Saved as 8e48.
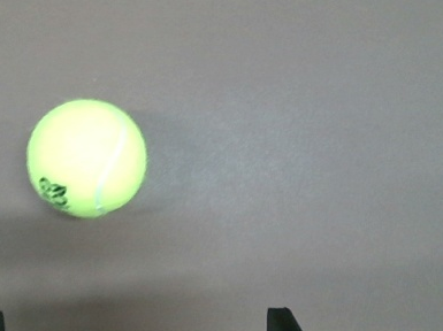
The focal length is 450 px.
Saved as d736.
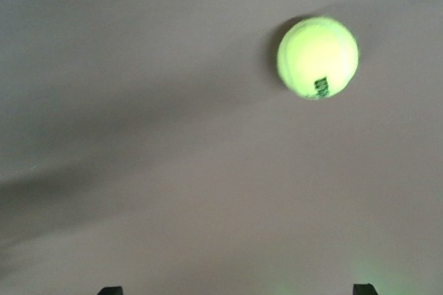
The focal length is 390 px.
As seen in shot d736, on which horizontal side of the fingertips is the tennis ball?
Right.
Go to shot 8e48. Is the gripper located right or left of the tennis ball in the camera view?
Right.
